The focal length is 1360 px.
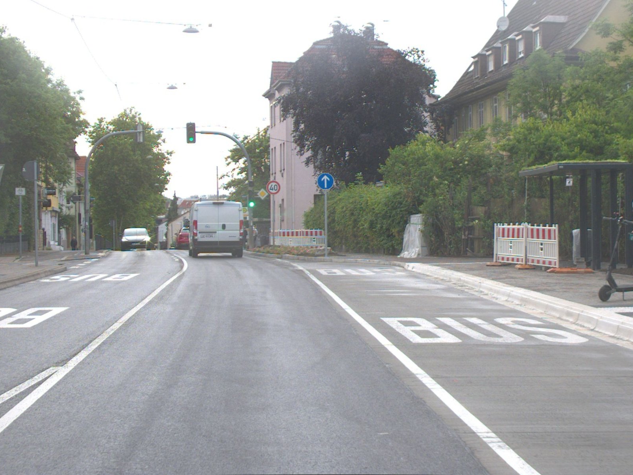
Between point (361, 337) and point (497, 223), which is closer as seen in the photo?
point (361, 337)

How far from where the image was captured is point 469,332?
58.2 ft

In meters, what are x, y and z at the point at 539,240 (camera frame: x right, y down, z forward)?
(5.44, 0.06, 33.12)

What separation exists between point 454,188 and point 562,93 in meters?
6.75

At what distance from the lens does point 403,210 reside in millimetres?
48113

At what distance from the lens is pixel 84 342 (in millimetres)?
16438

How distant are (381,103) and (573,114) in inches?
725

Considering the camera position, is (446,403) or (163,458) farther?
(446,403)

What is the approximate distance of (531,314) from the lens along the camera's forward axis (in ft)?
68.8

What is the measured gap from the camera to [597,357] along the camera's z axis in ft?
48.4

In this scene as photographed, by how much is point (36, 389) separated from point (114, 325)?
6.91 metres

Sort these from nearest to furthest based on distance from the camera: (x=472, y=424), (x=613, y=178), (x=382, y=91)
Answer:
(x=472, y=424) < (x=613, y=178) < (x=382, y=91)

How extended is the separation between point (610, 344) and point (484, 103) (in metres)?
50.6

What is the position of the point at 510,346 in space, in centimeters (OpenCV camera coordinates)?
(227, 127, 1588)

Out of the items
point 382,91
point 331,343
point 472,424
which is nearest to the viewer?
point 472,424

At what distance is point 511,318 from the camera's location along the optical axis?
65.4 feet

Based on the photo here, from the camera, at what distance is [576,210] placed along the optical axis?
126 feet

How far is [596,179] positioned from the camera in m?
35.5

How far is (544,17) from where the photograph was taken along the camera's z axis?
65689mm

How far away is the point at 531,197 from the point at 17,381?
98.5 ft

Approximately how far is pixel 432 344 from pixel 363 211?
4036cm

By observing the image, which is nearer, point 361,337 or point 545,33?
point 361,337

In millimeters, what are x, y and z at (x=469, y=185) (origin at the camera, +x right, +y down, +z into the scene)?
(5281, -1805, 46902)
